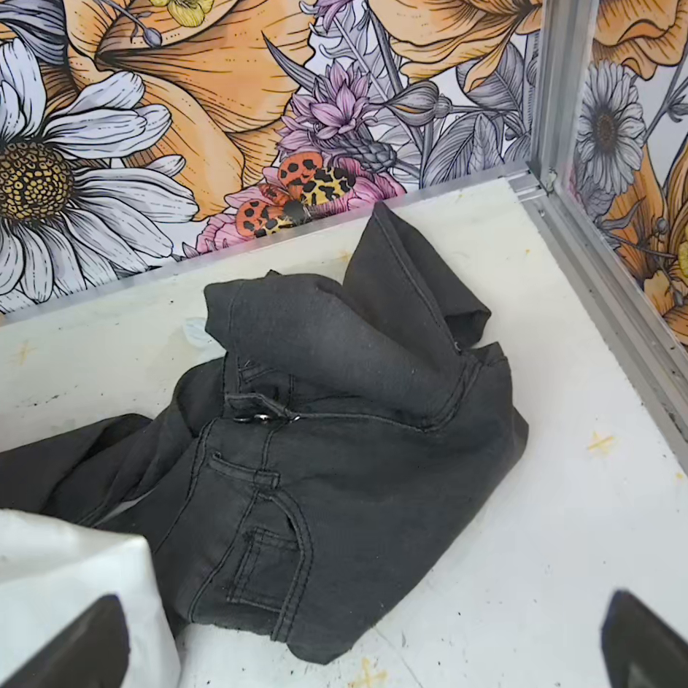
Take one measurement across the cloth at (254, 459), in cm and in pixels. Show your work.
True size ≈ 25.1 cm
Opposite edges: (194, 368), (367, 628)
Size in the image = √((367 − 194)² + (628 − 368)²) = 312 px
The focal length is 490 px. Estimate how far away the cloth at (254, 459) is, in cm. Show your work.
Distance = focal length × true size / size in the image = 490 × 25.1 / 312 = 39.4 cm
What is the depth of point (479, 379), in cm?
32.1
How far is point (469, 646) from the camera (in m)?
0.32
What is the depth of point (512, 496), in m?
0.36
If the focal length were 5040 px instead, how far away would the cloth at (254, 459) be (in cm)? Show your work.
Distance = focal length × true size / size in the image = 5040 × 25.1 / 312 = 405.5 cm
